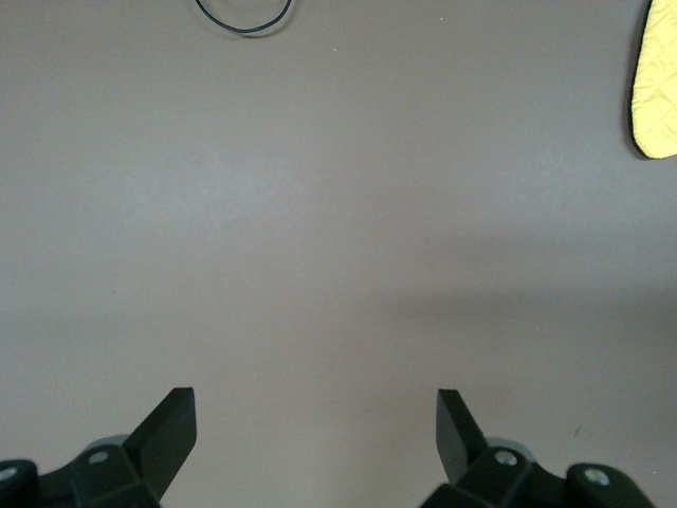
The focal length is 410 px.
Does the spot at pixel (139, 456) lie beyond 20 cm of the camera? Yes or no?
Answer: no
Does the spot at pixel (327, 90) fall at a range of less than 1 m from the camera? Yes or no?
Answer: yes
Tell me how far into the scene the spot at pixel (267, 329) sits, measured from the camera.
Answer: 62.5 cm
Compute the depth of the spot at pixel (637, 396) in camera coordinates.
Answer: 62.6 cm
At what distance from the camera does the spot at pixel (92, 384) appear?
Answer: 64.0 cm
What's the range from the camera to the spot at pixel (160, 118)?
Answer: 59.3 cm
